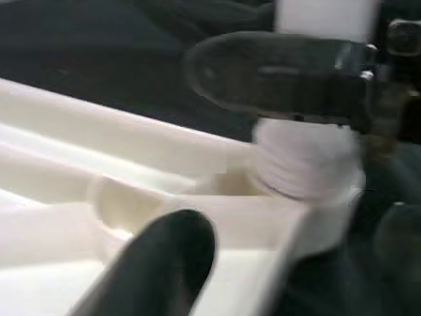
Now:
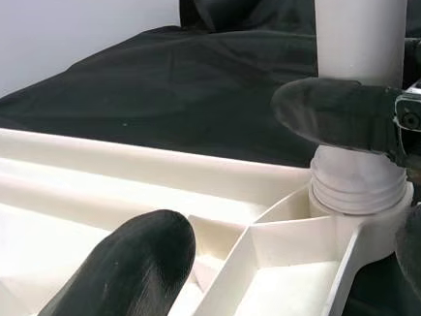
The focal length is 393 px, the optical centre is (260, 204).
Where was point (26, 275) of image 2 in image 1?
out of view
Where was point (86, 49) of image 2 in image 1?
out of view
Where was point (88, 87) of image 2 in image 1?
[29, 28]
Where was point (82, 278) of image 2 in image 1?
on the gripper
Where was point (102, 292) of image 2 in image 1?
on the gripper
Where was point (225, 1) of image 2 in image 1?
out of view
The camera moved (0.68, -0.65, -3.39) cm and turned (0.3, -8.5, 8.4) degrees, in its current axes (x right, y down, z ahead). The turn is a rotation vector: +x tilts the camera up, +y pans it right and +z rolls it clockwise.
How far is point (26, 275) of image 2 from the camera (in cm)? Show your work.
Same point in image 1: out of view, so can't triangulate
Depth: about 19.1 cm
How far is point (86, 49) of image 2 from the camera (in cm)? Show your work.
Same point in image 1: out of view, so can't triangulate
Depth: about 55.7 cm
